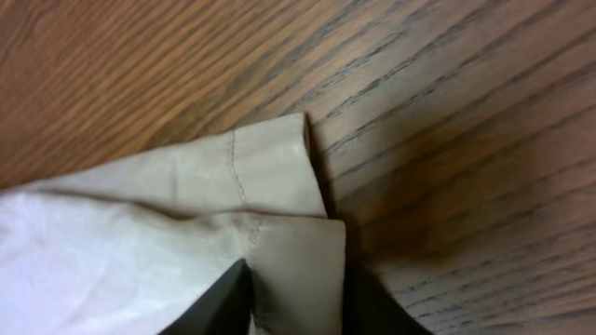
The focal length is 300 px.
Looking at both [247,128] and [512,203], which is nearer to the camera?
[512,203]

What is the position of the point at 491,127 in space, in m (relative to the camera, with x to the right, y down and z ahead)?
(0.061, -0.012, 0.093)

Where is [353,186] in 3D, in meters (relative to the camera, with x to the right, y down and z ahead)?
(0.021, 0.007, 0.110)

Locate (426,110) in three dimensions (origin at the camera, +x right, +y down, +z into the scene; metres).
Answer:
(0.043, -0.018, 0.099)

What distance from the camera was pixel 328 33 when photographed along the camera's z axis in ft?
0.348

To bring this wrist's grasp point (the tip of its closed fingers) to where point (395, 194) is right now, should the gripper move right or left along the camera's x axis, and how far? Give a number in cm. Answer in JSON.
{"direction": "right", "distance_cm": 3.5}

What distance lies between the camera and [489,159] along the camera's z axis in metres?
0.094

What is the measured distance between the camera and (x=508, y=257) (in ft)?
0.315

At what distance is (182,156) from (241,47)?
0.051 m

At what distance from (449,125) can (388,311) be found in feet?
0.208

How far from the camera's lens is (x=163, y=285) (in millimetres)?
141

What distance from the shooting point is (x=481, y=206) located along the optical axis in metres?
0.097

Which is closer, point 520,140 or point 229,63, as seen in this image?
point 520,140

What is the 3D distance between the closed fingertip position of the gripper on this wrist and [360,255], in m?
0.030

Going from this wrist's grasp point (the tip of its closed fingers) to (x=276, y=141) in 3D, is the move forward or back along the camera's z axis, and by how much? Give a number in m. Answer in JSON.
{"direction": "forward", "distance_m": 0.019}

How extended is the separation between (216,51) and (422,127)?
0.084 meters

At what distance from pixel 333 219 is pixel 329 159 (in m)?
0.022

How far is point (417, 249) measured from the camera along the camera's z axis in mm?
105

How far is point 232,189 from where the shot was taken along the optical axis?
0.406 feet

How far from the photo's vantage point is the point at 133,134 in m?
0.140

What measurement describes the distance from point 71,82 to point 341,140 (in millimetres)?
139

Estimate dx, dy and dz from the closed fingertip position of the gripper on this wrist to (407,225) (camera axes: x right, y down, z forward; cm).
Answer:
(3.9, -1.4, 1.0)

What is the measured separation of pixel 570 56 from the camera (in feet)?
0.279
